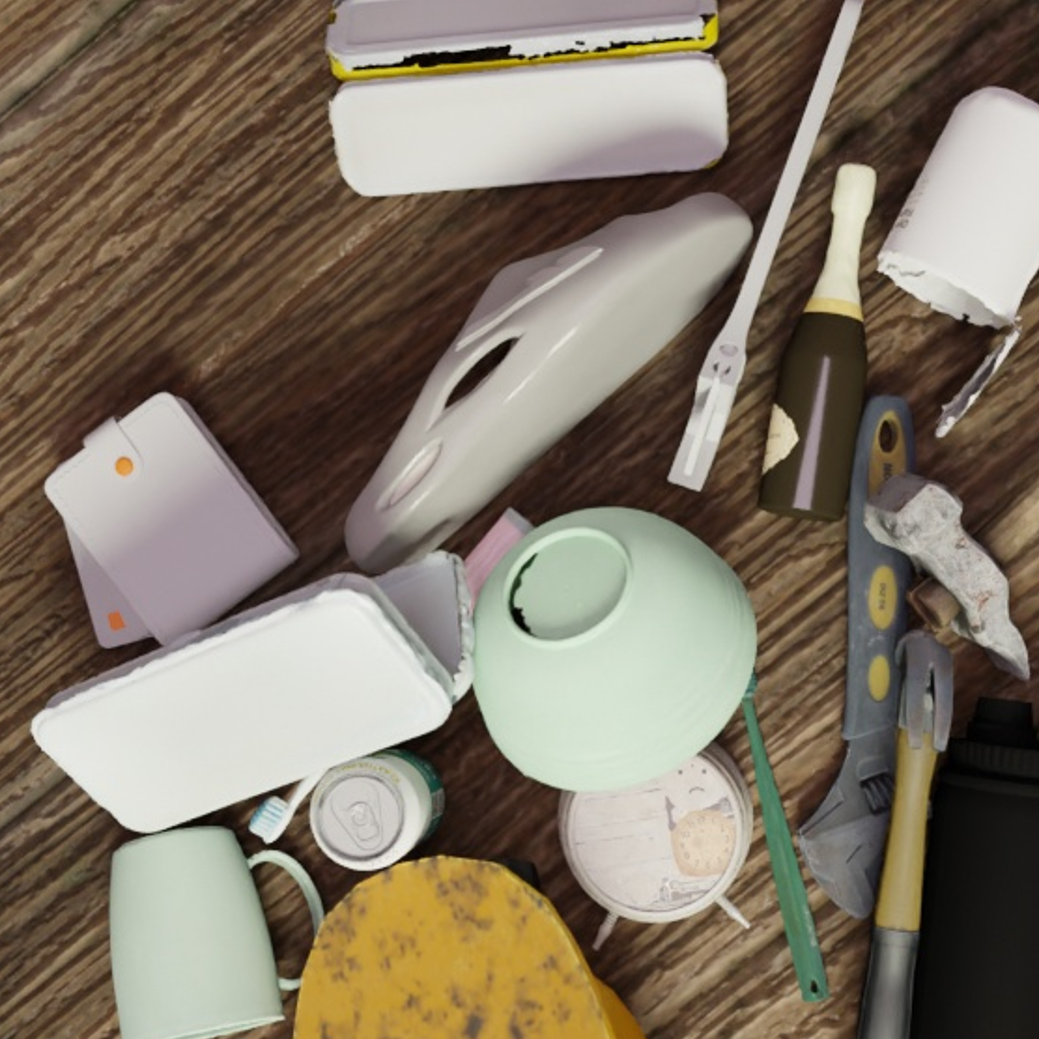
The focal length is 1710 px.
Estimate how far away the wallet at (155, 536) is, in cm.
91.8
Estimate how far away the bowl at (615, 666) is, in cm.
84.8
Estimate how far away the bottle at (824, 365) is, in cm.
89.1
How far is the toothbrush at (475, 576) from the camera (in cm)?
91.2
